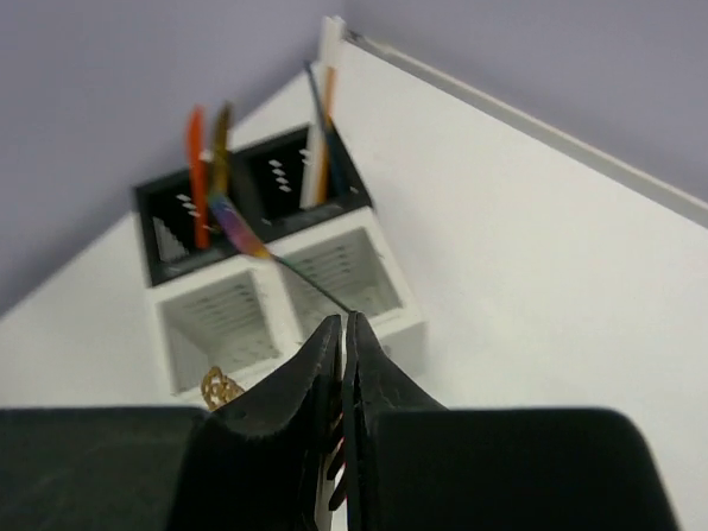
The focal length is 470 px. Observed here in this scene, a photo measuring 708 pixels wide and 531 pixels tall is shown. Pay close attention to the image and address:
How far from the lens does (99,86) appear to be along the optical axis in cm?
47.8

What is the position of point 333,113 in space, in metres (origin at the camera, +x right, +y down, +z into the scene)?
(-0.027, -0.196, 0.603)

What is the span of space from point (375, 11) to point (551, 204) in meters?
0.370

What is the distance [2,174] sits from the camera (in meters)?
0.458

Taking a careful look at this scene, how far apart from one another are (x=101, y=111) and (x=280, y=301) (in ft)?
1.067

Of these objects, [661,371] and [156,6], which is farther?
[156,6]

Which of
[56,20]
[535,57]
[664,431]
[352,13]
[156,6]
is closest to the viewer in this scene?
[664,431]

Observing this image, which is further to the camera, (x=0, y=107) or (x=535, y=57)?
(x=535, y=57)

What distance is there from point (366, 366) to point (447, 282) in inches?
15.29

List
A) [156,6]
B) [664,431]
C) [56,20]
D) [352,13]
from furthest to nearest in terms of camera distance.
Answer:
[352,13] → [156,6] → [56,20] → [664,431]

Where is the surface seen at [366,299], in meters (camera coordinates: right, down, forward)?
(0.012, 0.032, 0.446)

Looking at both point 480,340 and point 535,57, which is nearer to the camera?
point 480,340

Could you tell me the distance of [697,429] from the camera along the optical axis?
1.258 ft

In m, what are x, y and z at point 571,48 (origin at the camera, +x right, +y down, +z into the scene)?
(0.229, -0.228, 0.483)

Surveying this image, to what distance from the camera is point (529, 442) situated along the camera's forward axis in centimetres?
3.1

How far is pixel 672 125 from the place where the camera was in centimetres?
46.5

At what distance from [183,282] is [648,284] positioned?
425 millimetres

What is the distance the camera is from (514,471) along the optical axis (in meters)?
0.030

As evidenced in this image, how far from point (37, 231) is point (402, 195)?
1.329 feet

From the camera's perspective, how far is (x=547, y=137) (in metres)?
0.557

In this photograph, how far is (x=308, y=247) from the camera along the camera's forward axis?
36.0cm

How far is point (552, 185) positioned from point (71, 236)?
55.5cm

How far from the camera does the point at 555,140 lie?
0.552m
